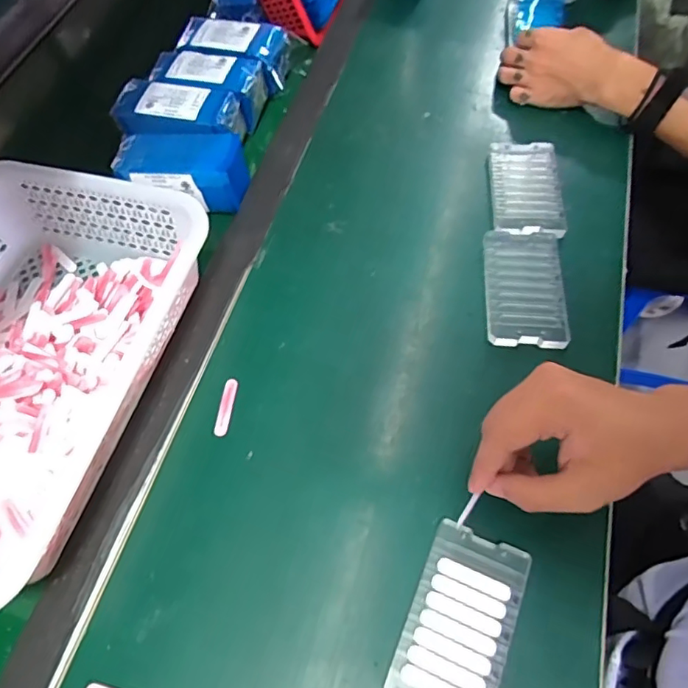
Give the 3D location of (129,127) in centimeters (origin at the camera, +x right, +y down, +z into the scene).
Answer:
(-23.6, -23.8, 58.8)

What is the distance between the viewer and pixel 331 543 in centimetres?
40.5

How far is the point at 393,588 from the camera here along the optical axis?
1.281 feet

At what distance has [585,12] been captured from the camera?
2.539 ft

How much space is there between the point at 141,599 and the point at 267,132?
0.53 metres

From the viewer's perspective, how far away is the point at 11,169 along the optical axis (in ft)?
1.67

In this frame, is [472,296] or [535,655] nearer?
[535,655]

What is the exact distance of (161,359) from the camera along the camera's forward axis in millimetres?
484

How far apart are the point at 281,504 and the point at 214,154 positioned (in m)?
0.35

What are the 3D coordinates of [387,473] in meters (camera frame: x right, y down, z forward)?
(0.034, 0.103, 0.425)

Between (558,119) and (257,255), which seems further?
(558,119)

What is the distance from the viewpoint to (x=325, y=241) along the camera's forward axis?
0.54 meters

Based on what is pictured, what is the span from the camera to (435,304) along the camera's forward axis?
50.1 centimetres

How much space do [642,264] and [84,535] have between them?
805 mm

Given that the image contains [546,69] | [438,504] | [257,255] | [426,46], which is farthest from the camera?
[426,46]

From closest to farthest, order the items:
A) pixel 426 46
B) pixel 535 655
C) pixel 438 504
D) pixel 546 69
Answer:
1. pixel 535 655
2. pixel 438 504
3. pixel 546 69
4. pixel 426 46

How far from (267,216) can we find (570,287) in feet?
1.04

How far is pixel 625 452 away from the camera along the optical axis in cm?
32.0

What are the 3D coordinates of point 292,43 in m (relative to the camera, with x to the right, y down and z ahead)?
(-0.063, -0.373, 0.664)

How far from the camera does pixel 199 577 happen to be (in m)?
0.39

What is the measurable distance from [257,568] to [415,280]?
29.1cm

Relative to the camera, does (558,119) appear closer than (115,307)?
No

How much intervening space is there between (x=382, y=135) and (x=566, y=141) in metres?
0.20
